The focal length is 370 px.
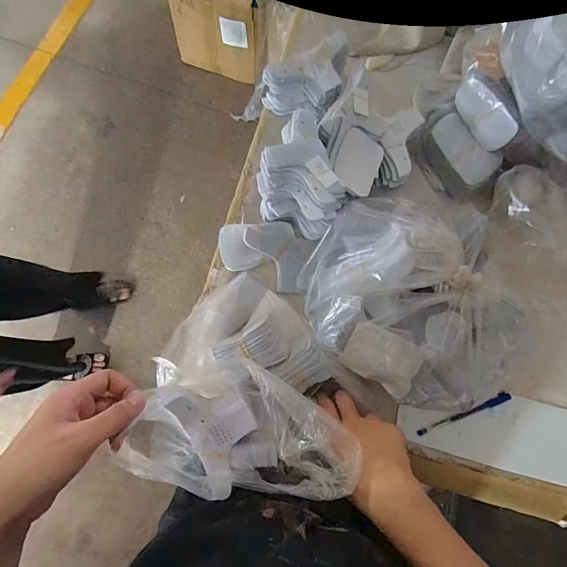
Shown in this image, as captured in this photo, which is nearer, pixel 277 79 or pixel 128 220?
pixel 277 79

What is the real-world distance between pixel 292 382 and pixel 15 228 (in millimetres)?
1524

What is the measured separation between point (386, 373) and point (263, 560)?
0.25 meters

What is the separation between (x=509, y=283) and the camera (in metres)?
0.50

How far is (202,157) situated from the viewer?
1.54 m

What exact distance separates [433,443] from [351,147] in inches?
16.95

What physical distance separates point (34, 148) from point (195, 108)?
0.70m

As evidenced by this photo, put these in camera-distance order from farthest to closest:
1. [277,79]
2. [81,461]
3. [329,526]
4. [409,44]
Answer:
[409,44] > [277,79] > [329,526] > [81,461]

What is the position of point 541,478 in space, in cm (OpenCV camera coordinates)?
(35.0, 26.4, 50.7)

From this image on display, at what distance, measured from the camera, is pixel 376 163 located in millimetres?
552

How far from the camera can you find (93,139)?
1604mm

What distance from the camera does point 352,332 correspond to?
0.45m

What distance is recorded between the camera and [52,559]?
1.25 metres

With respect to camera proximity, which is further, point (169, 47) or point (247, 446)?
point (169, 47)

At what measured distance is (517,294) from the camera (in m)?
0.50

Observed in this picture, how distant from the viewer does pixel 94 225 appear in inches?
60.26

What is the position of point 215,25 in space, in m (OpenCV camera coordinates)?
(-0.269, -1.014, 1.464)

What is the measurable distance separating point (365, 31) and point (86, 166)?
4.391 feet

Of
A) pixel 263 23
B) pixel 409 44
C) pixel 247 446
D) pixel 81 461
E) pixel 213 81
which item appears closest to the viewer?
pixel 81 461

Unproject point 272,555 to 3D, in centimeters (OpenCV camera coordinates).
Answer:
(-0.8, 19.7, 27.0)

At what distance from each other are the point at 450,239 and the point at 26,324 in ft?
4.66

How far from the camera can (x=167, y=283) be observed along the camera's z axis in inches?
57.99

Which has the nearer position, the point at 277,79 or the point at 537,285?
the point at 537,285
